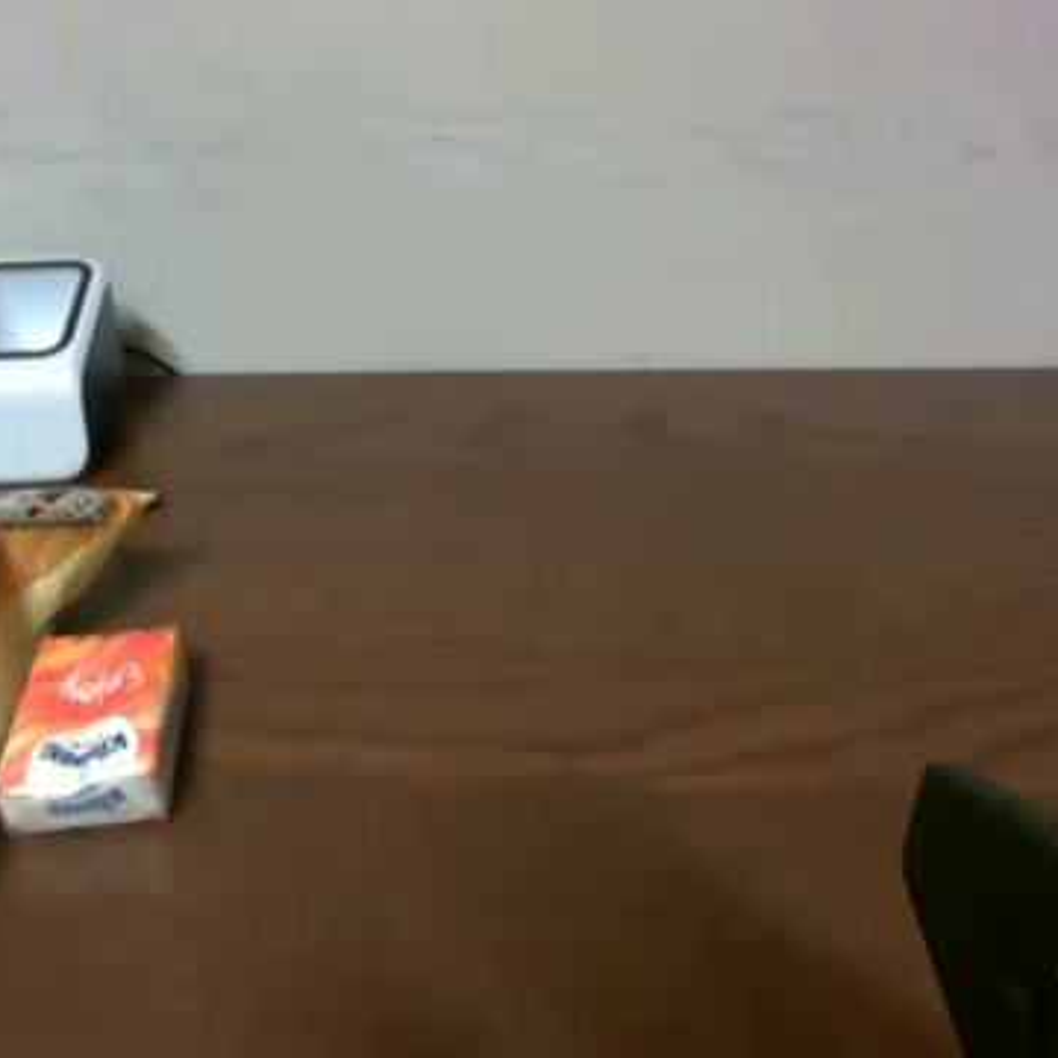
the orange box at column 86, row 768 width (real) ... 53 millimeters.
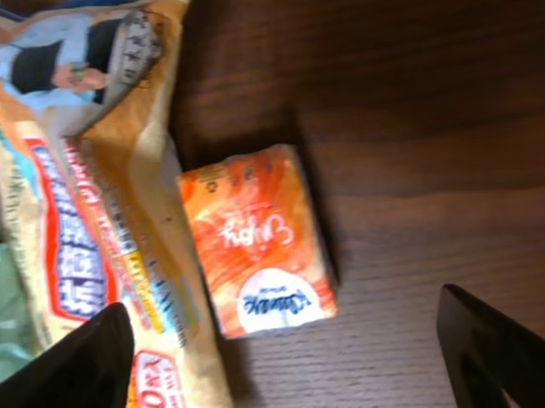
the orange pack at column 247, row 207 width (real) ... 51 millimeters.
